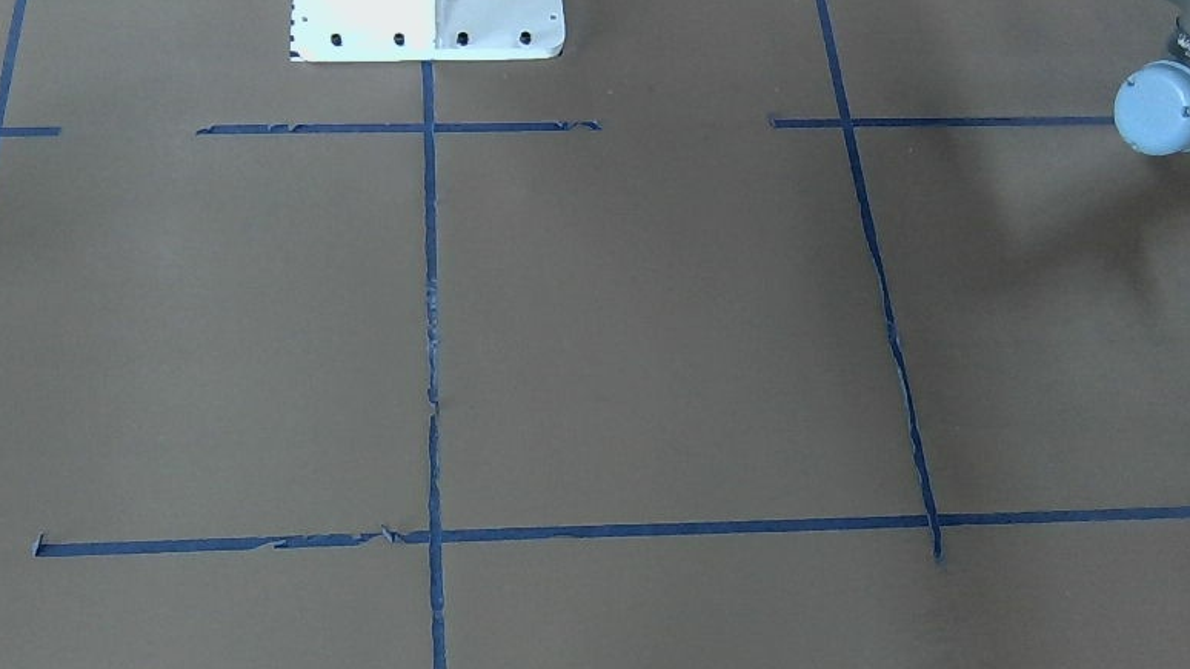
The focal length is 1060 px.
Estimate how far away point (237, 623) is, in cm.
80.4
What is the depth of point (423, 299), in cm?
92.4
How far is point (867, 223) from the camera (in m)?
0.973
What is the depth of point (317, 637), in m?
0.801
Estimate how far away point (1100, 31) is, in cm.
108.1
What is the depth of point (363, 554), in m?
0.826
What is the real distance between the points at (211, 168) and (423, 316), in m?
0.245
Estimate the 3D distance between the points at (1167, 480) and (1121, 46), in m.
0.477
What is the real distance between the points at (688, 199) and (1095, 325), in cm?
37.6
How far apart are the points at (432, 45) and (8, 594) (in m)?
0.609
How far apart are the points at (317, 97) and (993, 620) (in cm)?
74.5
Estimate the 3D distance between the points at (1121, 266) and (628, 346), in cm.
46.5
